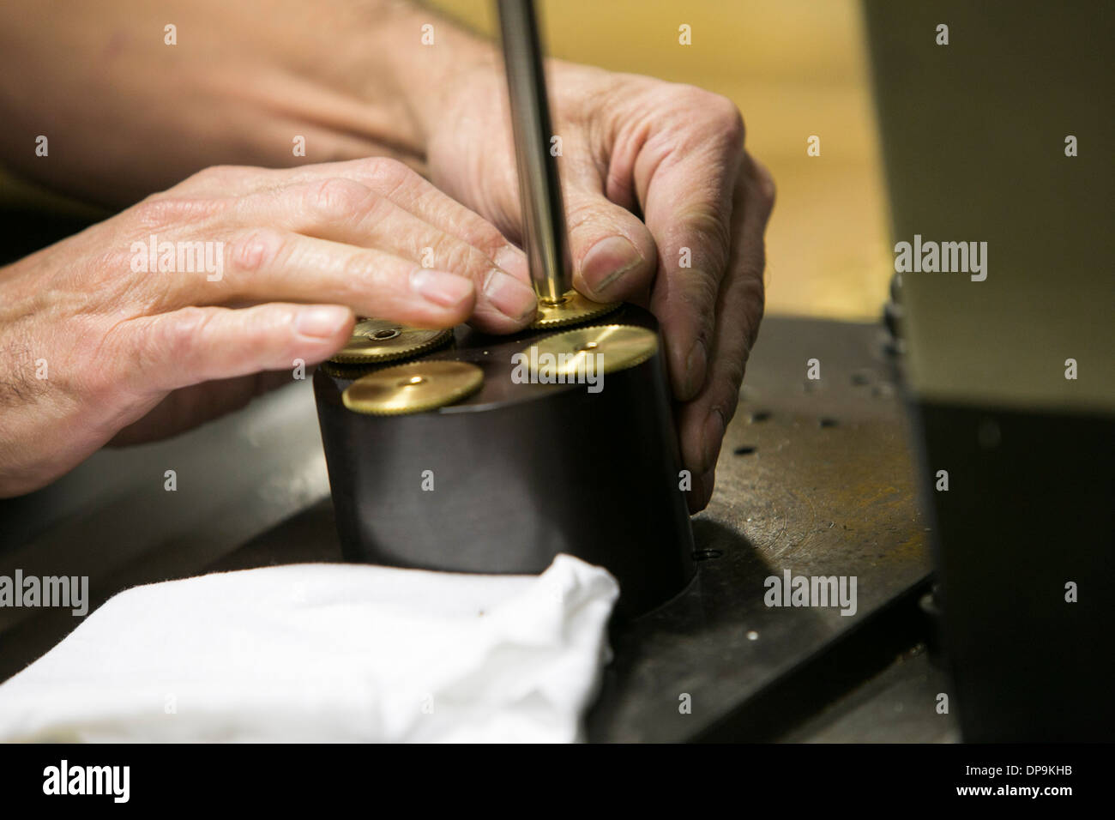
- How long is the dark machine part @ [517, 475] physically?
- about 110 millimeters
- Work out how long the brass disc @ [412, 387] is.
- about 45 millimeters
- Checking: how far is the dark machine part @ [517, 475] from my camera right now?
- about 512 millimeters
